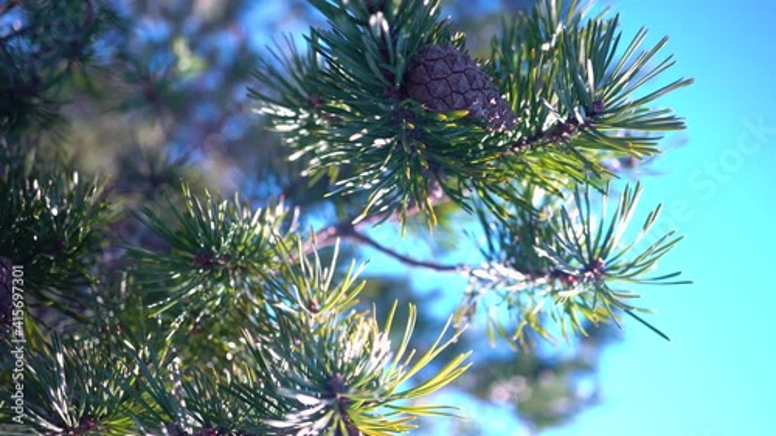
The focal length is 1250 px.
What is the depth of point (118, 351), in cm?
58.1
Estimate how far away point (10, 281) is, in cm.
57.0
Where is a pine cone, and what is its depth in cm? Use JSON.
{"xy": [457, 86], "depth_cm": 52.7}
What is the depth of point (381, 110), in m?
0.532
